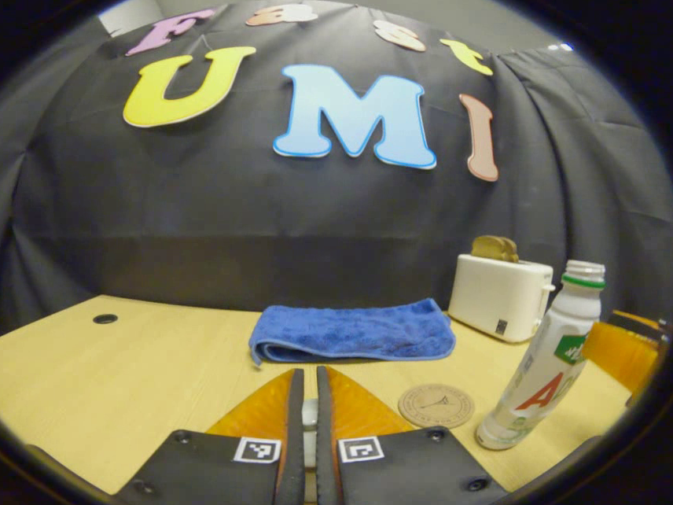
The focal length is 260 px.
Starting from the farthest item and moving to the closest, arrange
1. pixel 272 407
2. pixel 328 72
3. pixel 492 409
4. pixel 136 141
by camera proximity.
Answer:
pixel 328 72 → pixel 136 141 → pixel 492 409 → pixel 272 407

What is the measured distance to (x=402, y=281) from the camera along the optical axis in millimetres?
701

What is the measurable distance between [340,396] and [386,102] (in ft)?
2.60

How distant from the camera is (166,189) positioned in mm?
551

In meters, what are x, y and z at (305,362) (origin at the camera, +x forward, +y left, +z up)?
(0.381, 0.048, -0.205)

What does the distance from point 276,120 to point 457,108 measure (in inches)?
23.60

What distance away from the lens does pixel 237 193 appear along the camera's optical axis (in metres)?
0.59

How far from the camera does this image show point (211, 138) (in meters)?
0.56

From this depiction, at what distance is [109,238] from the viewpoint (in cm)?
52.4

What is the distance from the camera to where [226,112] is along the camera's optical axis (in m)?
0.56

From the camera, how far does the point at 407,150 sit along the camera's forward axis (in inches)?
25.36

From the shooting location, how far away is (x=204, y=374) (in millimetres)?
301

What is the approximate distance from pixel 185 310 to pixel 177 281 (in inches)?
3.63

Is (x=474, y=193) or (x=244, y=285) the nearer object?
(x=244, y=285)

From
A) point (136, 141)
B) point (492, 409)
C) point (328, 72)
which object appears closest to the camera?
point (492, 409)

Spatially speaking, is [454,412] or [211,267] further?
[211,267]

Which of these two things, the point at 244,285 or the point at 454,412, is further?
the point at 244,285

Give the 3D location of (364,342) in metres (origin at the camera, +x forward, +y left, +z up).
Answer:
(0.407, -0.050, -0.172)

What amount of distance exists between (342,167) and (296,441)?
65.6cm

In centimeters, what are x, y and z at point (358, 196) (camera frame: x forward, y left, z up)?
(64.8, -6.0, 16.6)

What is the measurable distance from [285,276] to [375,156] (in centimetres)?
43.7

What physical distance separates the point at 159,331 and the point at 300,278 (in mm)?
382

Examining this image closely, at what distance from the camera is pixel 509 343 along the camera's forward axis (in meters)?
0.43
